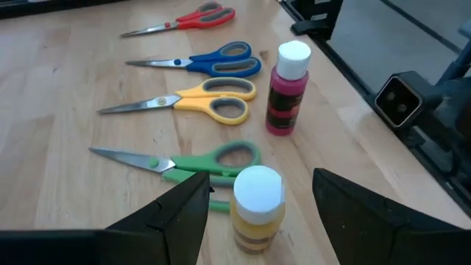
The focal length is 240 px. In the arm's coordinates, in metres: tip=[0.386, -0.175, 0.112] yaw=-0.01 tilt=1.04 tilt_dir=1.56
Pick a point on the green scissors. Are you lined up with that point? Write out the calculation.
Green scissors: pixel (184, 165)
Spot straight below the gripper: (256, 196)
Error right in the picture ≈ -0.063 m
Error up in the picture ≈ 0.072 m
Picture right, in the arm's axes = (cos(yaw), sin(yaw)) = (cos(-0.01), sin(-0.01)) = (1.000, -0.010)
Picture up, in the arm's axes = (-sin(yaw), cos(yaw)) = (0.010, 1.000)
Move = error right × picture right + error up × picture up = -0.063 × (1.000, -0.010) + 0.072 × (0.010, 1.000) = (-0.062, 0.073) m
Target = tip + move = (0.386, -0.175) + (-0.062, 0.073) = (0.324, -0.102) m
Length of the move = √((-0.062)² + 0.073²) = 0.096 m
Lined up (within 0.02 m)? 0.096 ≥ 0.02, so no
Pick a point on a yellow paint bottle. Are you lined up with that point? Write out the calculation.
Yellow paint bottle: pixel (256, 210)
Spot straight below the gripper: (256, 196)
Error right in the picture ≈ -0.001 m
Error up in the picture ≈ -0.007 m
Picture right, in the arm's axes = (cos(yaw), sin(yaw)) = (cos(-0.01), sin(-0.01)) = (1.000, -0.010)
Picture up, in the arm's axes = (-sin(yaw), cos(yaw)) = (0.010, 1.000)
Move = error right × picture right + error up × picture up = -0.001 × (1.000, -0.010) + (-0.007) × (0.010, 1.000) = (-0.001, -0.007) m
Target = tip + move = (0.386, -0.175) + (-0.001, -0.007) = (0.385, -0.182) m
Length of the move = √((-0.001)² + (-0.007)²) = 0.007 m
Lined up (within 0.02 m)? 0.007 < 0.02, so yes
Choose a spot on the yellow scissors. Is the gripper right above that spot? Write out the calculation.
Yellow scissors: pixel (190, 103)
Spot straight below the gripper: (256, 196)
Error right in the picture ≈ -0.067 m
Error up in the picture ≈ 0.155 m
Picture right, in the arm's axes = (cos(yaw), sin(yaw)) = (cos(-0.01), sin(-0.01)) = (1.000, -0.010)
Picture up, in the arm's axes = (-sin(yaw), cos(yaw)) = (0.010, 1.000)
Move = error right × picture right + error up × picture up = -0.067 × (1.000, -0.010) + 0.155 × (0.010, 1.000) = (-0.065, 0.156) m
Target = tip + move = (0.386, -0.175) + (-0.065, 0.156) = (0.321, -0.019) m
Length of the move = √((-0.065)² + 0.156²) = 0.169 m
Lined up (within 0.02 m)? 0.169 ≥ 0.02, so no
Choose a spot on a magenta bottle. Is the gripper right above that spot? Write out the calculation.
Magenta bottle: pixel (285, 87)
Spot straight below the gripper: (256, 196)
Error right in the picture ≈ 0.031 m
Error up in the picture ≈ 0.108 m
Picture right, in the arm's axes = (cos(yaw), sin(yaw)) = (cos(-0.01), sin(-0.01)) = (1.000, -0.010)
Picture up, in the arm's axes = (-sin(yaw), cos(yaw)) = (0.010, 1.000)
Move = error right × picture right + error up × picture up = 0.031 × (1.000, -0.010) + 0.108 × (0.010, 1.000) = (0.032, 0.108) m
Target = tip + move = (0.386, -0.175) + (0.032, 0.108) = (0.418, -0.067) m
Length of the move = √(0.032² + 0.108²) = 0.113 m
Lined up (within 0.02 m)? 0.113 ≥ 0.02, so no
